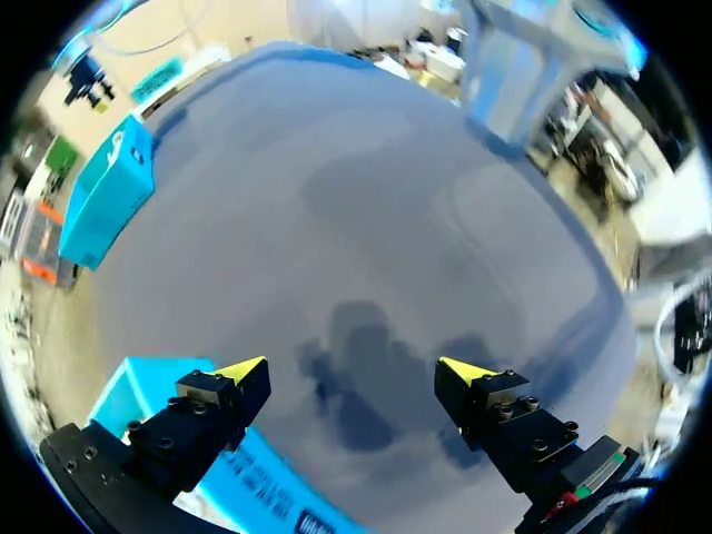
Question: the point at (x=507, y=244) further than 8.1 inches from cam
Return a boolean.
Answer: true

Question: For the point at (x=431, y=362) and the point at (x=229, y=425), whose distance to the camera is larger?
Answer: the point at (x=431, y=362)

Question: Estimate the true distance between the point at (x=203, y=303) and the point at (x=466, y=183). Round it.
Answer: 17 inches

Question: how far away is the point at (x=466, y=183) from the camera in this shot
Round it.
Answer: 13 inches

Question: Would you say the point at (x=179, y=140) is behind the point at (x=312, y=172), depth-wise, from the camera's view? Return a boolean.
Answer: true

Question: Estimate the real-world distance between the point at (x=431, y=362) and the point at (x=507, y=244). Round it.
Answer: 8 inches

